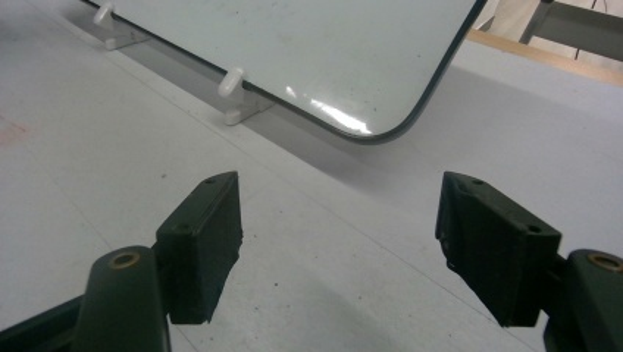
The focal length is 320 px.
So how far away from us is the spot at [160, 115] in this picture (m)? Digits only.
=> 0.236
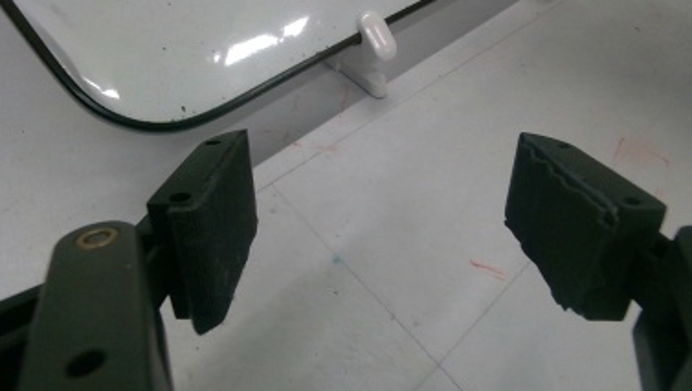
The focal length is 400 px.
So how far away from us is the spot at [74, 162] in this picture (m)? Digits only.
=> 0.163
